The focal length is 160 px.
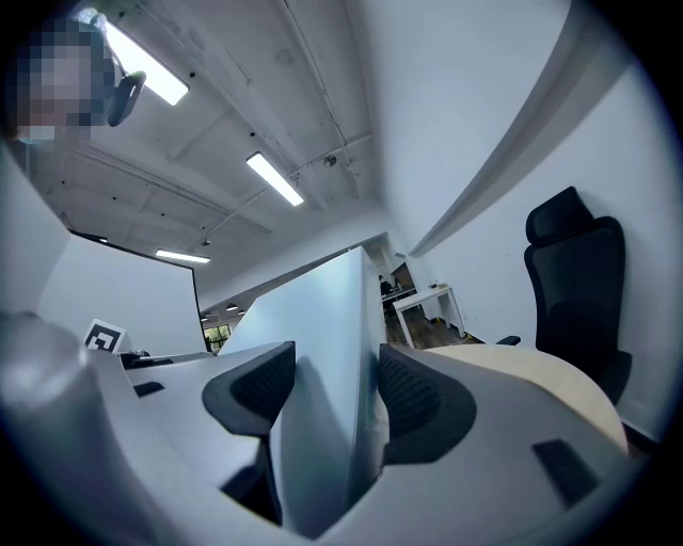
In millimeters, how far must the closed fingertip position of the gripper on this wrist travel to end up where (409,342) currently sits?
2249

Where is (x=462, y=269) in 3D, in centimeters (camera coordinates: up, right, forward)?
(-2.4, 128.8, 144.9)

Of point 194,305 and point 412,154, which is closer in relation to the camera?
point 194,305

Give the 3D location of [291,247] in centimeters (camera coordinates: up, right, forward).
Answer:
(46.1, -113.4, 380.8)

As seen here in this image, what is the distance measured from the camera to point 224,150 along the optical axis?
1638 millimetres

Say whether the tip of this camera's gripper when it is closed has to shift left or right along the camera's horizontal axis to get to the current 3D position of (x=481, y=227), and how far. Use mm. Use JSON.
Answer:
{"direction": "right", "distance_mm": 1059}

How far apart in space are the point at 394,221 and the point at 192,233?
4499 millimetres

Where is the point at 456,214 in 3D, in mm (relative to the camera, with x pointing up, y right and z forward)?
(459, 1031, 1207)

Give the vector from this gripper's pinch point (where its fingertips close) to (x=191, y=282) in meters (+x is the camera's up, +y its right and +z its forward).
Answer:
(-0.064, -1.130, 0.888)

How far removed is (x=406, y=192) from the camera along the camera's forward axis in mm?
1776

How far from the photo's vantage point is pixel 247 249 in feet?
13.807

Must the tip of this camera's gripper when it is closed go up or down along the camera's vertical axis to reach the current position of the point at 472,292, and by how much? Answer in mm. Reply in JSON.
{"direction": "down", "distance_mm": 212}

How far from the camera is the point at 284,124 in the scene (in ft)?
5.069

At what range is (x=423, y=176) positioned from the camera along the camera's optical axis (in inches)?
48.20

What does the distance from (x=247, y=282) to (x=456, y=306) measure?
4681 mm

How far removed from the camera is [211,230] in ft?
8.401

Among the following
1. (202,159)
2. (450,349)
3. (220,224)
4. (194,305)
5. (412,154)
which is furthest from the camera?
(220,224)

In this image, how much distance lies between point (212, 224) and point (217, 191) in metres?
1.206

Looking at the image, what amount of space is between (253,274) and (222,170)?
109.77 inches

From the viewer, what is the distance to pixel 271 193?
280.3 cm

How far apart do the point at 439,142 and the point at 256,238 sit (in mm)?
4440

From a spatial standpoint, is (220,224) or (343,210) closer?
(220,224)

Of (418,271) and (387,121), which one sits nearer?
(387,121)

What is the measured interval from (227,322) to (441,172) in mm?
7249

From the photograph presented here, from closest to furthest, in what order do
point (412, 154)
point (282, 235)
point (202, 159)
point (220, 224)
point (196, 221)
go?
1. point (412, 154)
2. point (202, 159)
3. point (220, 224)
4. point (196, 221)
5. point (282, 235)

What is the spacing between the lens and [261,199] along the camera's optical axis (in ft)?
9.421

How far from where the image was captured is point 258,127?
1.379 m
